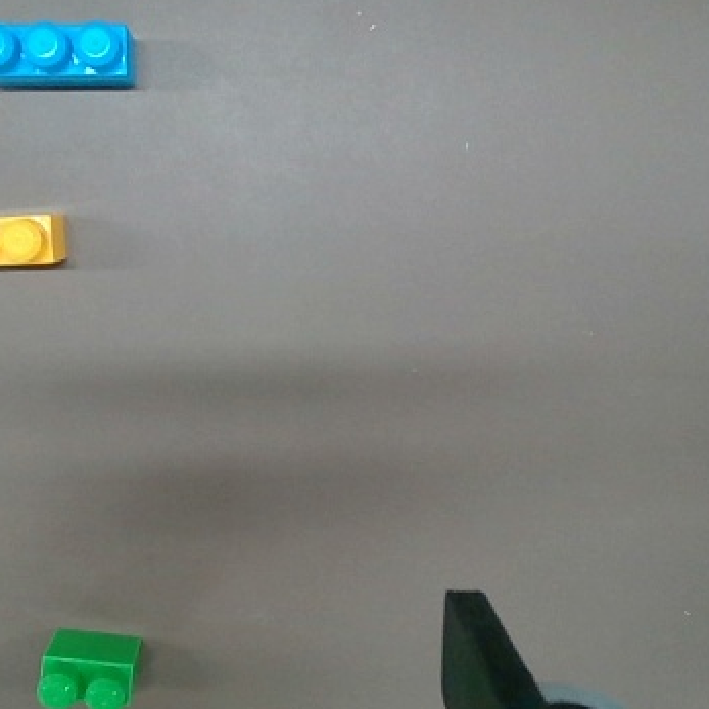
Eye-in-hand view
The green two-stud brick at (90, 667) is the target; the vertical direction the blue brick at (19, 54) needs to travel in the image is down.
In this shot, the vertical image direction of the yellow block at (33, 238) with respect to the green two-stud brick at (90, 667) is up.
